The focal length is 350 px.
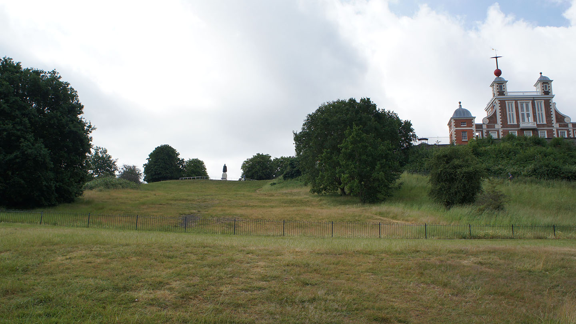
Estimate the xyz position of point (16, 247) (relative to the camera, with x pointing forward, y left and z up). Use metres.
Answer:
(12.30, 9.55, -2.99)

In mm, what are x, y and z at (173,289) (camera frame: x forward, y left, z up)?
(9086, 2978, -3322)

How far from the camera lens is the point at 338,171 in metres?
42.8

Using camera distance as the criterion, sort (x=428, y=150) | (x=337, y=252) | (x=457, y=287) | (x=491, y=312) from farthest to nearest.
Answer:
1. (x=428, y=150)
2. (x=337, y=252)
3. (x=457, y=287)
4. (x=491, y=312)

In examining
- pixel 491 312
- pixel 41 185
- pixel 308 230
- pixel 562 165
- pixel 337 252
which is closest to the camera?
pixel 491 312

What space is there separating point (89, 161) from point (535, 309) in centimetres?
4517

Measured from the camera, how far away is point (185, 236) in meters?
18.7

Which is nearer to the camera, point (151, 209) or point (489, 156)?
point (151, 209)

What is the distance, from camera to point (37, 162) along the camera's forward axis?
3152cm

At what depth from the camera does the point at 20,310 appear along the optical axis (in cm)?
748

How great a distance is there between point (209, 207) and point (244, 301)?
104 ft

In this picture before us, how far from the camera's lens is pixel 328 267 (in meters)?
11.4

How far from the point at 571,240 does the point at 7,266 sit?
89.0 feet

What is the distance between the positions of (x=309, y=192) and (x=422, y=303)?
4224 centimetres

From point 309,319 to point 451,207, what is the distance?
29.1m

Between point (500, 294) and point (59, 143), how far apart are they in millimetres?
39428

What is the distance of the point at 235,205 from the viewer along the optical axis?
137ft

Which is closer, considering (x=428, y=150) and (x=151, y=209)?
(x=151, y=209)

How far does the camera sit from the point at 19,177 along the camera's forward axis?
31250 mm

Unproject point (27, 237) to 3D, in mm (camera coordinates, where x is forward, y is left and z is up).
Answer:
(14352, 10715, -3079)

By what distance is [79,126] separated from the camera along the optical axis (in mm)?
35938

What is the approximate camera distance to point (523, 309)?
28.9 ft

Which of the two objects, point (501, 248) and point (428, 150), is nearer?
point (501, 248)
